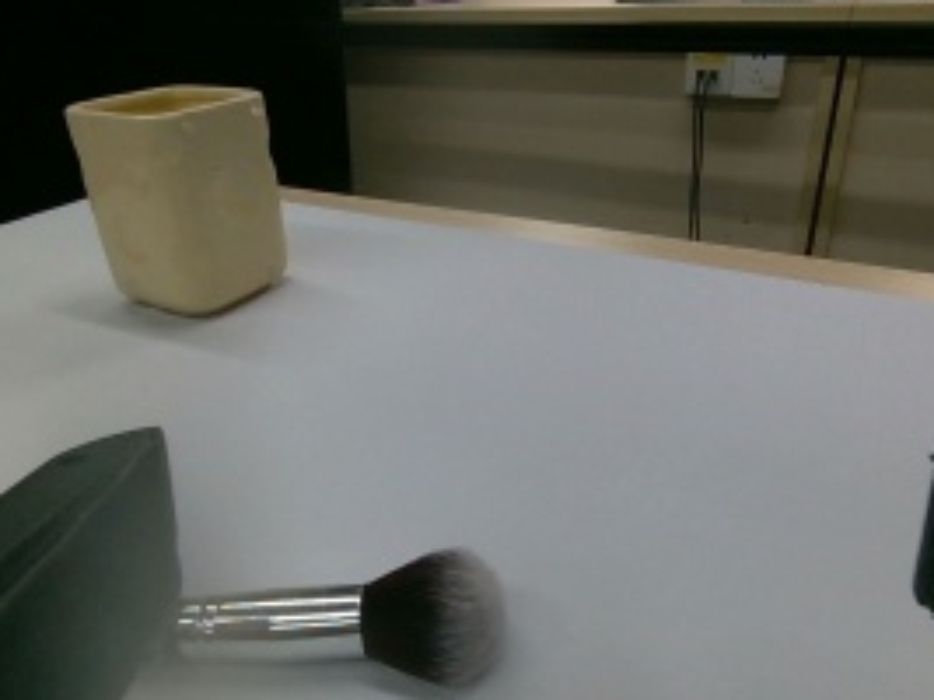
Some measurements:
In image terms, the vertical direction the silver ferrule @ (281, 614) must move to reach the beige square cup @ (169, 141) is up.
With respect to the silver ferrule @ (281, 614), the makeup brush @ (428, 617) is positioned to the right in the frame.
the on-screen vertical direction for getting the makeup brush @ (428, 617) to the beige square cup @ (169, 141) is up
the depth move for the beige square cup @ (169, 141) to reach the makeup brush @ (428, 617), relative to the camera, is closer
